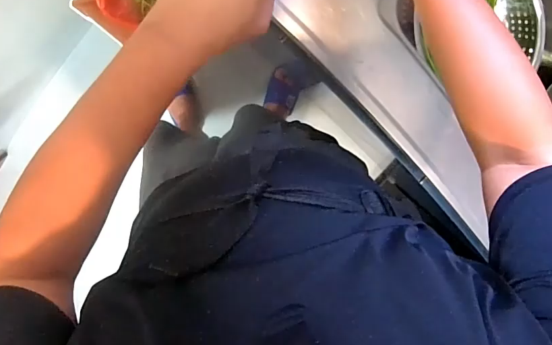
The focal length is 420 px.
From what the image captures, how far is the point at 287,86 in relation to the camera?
4.222 ft

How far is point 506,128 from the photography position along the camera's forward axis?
30.0 centimetres

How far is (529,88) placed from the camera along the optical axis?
28.9 cm

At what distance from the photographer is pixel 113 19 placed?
58.2cm

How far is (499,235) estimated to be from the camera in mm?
272

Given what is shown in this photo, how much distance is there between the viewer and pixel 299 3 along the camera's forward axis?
512 mm

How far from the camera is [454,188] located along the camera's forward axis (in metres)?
0.64

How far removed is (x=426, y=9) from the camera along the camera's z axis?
1.097 feet

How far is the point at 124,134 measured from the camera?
11.81 inches
